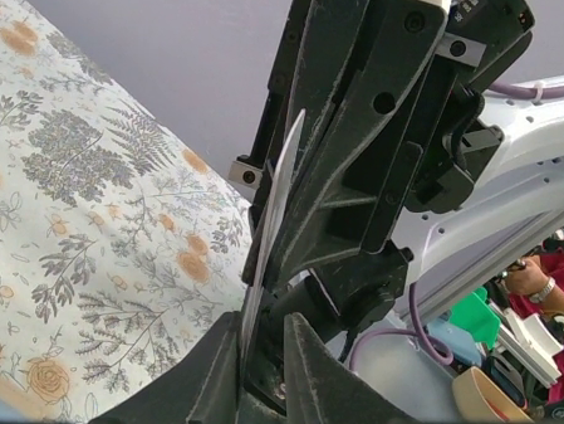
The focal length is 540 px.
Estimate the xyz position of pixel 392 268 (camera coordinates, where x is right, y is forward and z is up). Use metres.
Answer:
(0.093, 0.456, -0.048)

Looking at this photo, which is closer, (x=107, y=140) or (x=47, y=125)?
(x=47, y=125)

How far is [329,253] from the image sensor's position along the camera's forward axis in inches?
8.80

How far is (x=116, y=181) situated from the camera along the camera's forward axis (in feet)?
1.738

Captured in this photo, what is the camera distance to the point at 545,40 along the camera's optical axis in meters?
0.691

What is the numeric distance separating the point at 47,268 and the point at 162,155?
29.1cm

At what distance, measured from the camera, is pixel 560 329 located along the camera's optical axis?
1.370 m

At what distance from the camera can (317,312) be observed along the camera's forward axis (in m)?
0.496

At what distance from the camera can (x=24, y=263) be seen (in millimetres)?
364

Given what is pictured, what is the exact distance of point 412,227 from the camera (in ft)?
1.547

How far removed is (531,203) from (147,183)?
14.81 inches

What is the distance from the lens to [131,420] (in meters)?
0.073

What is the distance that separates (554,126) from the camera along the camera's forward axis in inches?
15.80

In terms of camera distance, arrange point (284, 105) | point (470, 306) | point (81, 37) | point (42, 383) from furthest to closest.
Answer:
point (470, 306), point (81, 37), point (42, 383), point (284, 105)

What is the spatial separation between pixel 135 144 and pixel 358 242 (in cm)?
43.6

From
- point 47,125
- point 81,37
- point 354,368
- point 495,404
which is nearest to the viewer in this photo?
point 47,125

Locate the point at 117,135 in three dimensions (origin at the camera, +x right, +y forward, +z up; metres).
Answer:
(-0.182, 0.598, 0.083)

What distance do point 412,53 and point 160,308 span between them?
31.1 centimetres

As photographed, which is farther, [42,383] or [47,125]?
[47,125]

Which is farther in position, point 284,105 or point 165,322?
point 165,322

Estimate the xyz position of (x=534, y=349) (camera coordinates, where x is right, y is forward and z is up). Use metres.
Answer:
(0.639, 1.352, -0.348)

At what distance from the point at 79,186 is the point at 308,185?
347 mm

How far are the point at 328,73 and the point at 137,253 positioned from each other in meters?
0.314
